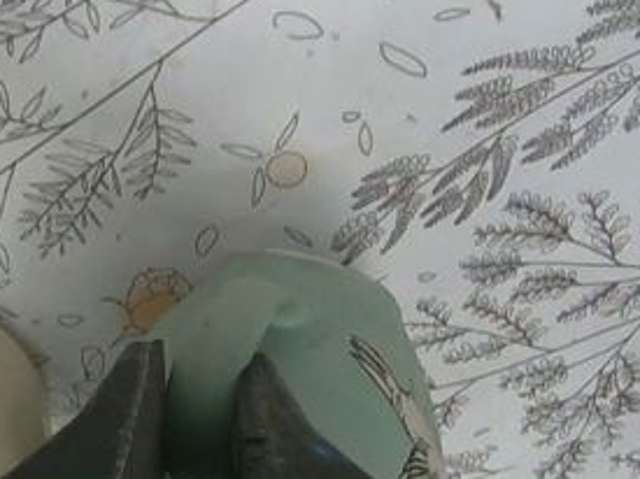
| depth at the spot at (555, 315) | 25 centimeters |
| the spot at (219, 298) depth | 15 centimeters |
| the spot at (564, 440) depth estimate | 28 centimeters |
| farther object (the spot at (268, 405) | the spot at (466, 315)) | The spot at (466, 315) |
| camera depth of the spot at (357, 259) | 23 centimeters |
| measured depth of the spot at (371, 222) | 22 centimeters |
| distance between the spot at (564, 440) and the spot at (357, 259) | 10 centimeters |
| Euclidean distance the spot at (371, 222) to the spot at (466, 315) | 4 centimeters |
